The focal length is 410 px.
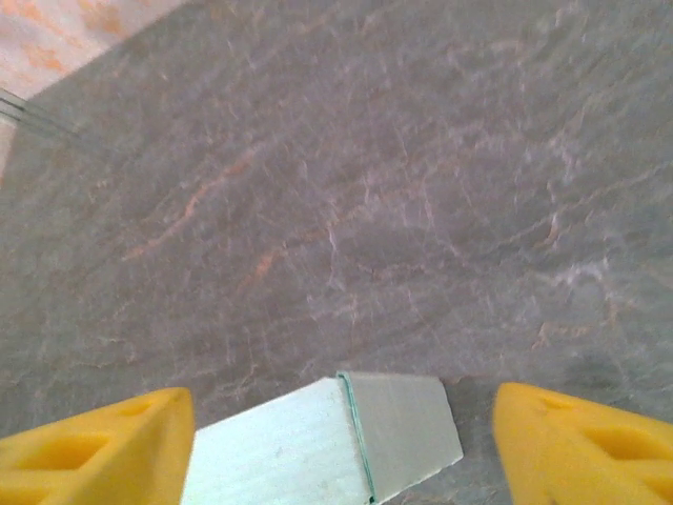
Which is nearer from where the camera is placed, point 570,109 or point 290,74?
point 570,109

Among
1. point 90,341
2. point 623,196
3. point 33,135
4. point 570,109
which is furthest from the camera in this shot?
point 33,135

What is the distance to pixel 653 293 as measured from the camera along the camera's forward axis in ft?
0.606

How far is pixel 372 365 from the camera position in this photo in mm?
243

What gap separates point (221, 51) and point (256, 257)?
23.8 centimetres

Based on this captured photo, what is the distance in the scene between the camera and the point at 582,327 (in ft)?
0.640

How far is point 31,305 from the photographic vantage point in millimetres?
475

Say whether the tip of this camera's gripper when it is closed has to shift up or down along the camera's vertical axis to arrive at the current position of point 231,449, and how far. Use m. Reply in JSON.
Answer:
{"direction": "down", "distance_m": 0.039}

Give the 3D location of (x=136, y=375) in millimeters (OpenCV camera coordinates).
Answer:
(-175, 107, 348)

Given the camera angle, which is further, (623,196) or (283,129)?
(283,129)

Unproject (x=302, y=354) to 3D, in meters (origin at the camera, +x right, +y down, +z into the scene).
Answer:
(-0.025, 0.069, 0.271)

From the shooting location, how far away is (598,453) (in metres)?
0.062

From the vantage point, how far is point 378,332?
0.812 ft

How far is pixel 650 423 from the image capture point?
0.232 feet

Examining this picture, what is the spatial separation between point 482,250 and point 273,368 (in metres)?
0.156

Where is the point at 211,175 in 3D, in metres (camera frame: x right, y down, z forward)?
(-0.116, -0.067, 0.370)

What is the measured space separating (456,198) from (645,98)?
0.344 feet

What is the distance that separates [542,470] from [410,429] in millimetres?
95

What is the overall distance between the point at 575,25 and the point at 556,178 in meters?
0.095

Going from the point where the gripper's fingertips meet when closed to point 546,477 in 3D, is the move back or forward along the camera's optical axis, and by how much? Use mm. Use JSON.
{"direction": "back", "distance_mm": 21}

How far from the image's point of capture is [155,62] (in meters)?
0.482

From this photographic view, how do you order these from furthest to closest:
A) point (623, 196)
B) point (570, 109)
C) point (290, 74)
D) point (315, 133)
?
1. point (290, 74)
2. point (315, 133)
3. point (570, 109)
4. point (623, 196)

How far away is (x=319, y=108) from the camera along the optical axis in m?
0.323

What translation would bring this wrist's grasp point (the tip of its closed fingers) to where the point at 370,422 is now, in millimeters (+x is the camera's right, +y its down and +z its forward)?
(10, 23, 45)

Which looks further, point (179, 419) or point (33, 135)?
point (33, 135)

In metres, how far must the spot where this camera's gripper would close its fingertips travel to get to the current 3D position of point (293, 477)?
0.061

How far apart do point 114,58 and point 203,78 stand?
21.8 cm
